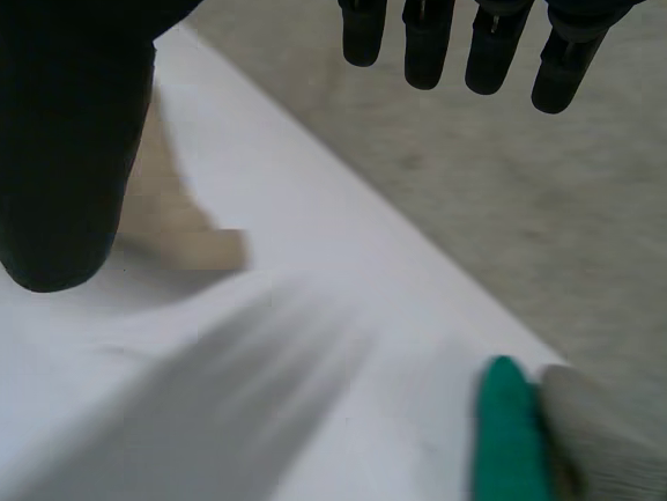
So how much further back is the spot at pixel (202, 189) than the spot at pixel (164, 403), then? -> With the spot at pixel (164, 403) set to zero depth, the spot at pixel (202, 189) sits at 6.1 in.
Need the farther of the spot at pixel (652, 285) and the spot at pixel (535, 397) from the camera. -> For the spot at pixel (652, 285) versus the spot at pixel (535, 397), the deeper object is the spot at pixel (652, 285).
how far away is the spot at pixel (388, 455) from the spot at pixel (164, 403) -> Going straight from the spot at pixel (164, 403) to the spot at pixel (388, 455) covers 7.1 in.
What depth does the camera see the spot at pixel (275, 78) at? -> The scene depth at the spot at pixel (275, 78) is 28.5 in.
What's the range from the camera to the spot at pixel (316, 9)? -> The spot at pixel (316, 9) appears at a camera distance of 26.4 in.
